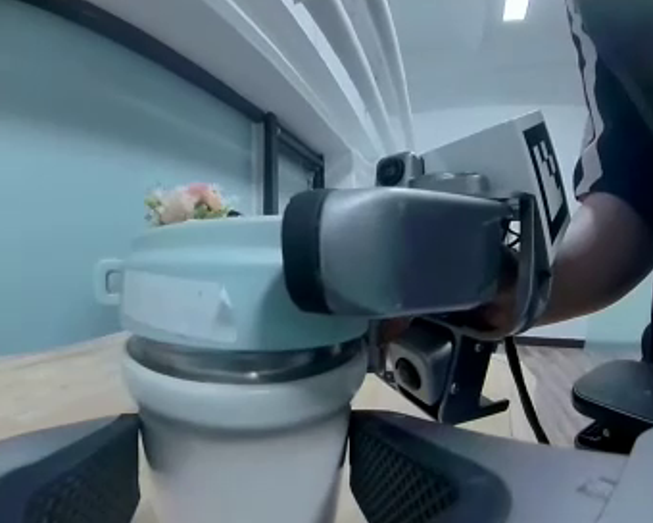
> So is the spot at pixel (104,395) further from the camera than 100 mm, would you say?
yes
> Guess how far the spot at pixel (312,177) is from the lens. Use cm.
About 253.4 cm from the camera.
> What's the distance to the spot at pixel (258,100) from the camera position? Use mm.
Around 1509 mm.
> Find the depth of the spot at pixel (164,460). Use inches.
That's 2.4 in.
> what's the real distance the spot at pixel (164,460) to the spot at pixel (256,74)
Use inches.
Somewhere around 60.7 in.
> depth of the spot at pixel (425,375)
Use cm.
Its depth is about 13.1 cm.
